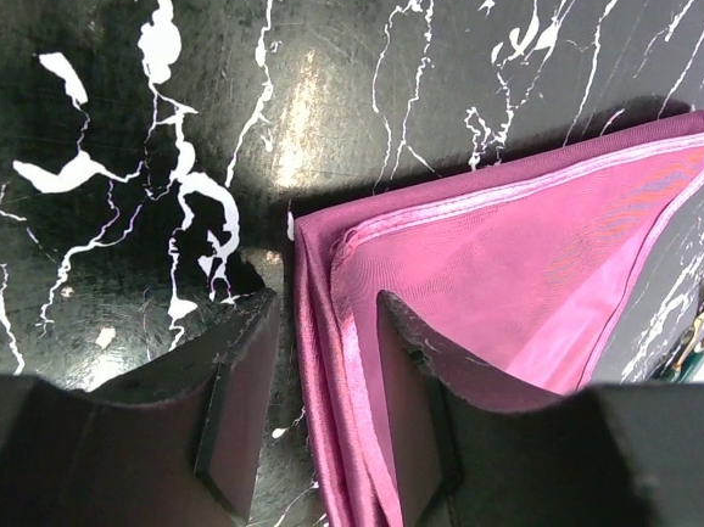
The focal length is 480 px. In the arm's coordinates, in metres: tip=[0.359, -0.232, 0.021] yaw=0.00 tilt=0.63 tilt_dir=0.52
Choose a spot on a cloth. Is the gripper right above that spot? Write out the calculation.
Cloth: at (517, 258)
Spot straight below the gripper: (324, 300)
Gap right in the image ≈ 0.102 m
Gap up in the image ≈ -0.023 m (measured in the arm's xy plane; from this camera angle, the point appears above the landing spot)
Image right, in the arm's axes = (cos(yaw), sin(yaw)) = (cos(0.00), sin(0.00)) = (1.000, 0.000)
Image up, in the arm's axes = (-sin(yaw), cos(yaw)) = (0.000, 1.000)
Move = gap right · image right + gap up · image up = 0.102 · (1.000, 0.000) + (-0.023) · (0.000, 1.000) = (0.102, -0.023) m
Goal = tip + move = (0.359, -0.232) + (0.102, -0.023) = (0.461, -0.255) m
Distance to move = √(0.102² + (-0.023)²) = 0.105 m
Lined up (within 0.02 m)? 0.105 ≥ 0.02, so no
